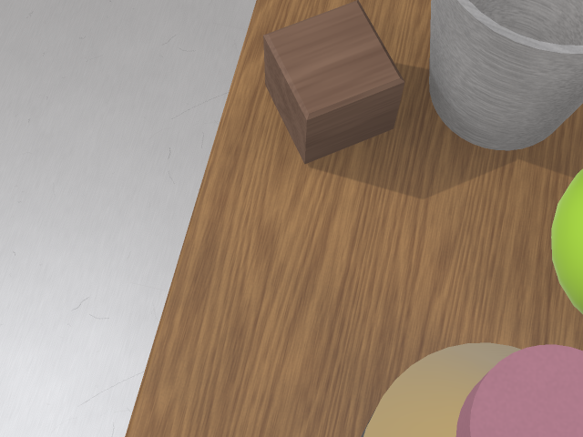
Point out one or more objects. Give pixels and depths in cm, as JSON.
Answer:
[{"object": "cube", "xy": [332, 81], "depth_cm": 32.6}]

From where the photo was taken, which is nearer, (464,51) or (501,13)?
(464,51)

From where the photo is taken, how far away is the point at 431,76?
0.354 meters

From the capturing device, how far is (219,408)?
1.051ft

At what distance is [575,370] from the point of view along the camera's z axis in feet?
0.500

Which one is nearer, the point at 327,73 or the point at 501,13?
the point at 327,73

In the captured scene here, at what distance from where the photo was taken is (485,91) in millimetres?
313

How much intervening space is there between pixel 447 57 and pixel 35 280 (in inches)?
34.39

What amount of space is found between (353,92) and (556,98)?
71mm

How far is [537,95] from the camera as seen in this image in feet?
0.996

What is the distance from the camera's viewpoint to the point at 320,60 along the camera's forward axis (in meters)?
0.329

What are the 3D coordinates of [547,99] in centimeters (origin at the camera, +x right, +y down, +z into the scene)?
(8.8, -4.1, 30.7)

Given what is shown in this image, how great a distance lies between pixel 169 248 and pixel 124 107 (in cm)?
21.3

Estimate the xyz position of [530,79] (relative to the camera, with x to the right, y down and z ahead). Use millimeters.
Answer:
(79, -46, 293)

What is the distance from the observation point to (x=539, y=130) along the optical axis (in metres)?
0.341

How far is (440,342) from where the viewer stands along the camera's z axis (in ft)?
1.083

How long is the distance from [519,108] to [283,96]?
8.9cm

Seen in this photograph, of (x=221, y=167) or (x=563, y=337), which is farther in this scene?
(x=221, y=167)
